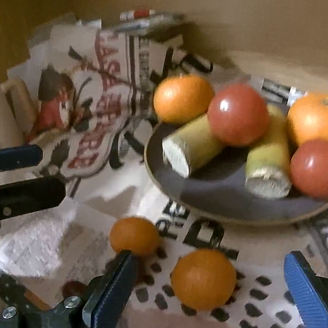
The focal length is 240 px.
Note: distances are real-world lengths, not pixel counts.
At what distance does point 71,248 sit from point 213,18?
0.335m

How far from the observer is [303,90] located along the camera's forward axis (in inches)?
10.91

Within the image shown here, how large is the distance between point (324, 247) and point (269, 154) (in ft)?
0.259

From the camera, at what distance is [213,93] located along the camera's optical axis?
223 millimetres

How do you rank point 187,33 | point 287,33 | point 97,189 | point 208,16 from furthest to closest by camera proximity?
point 187,33 > point 208,16 > point 287,33 > point 97,189

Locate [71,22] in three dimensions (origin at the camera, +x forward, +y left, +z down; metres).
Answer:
(0.415, 0.214, -0.307)

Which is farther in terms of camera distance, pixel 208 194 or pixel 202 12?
pixel 202 12

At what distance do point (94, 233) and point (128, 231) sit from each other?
0.054m

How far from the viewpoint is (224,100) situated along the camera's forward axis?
16.7cm

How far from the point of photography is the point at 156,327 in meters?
0.114

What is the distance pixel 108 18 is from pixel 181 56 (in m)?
0.230

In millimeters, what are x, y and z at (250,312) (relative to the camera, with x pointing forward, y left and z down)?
(109, -47, 85)

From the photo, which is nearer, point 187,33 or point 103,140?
point 103,140

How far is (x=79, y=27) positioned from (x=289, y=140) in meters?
0.309

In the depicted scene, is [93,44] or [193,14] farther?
[193,14]

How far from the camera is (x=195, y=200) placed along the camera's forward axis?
0.165 m

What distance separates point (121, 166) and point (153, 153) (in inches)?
1.77

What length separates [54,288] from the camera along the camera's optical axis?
14.4cm

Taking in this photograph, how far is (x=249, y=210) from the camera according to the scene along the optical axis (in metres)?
0.153

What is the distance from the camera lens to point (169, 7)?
0.317 meters

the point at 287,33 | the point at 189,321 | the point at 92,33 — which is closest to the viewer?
the point at 189,321

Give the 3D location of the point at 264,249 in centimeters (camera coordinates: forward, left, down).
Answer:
(14.0, -6.6, 5.7)

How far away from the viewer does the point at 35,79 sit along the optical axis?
34.9 centimetres
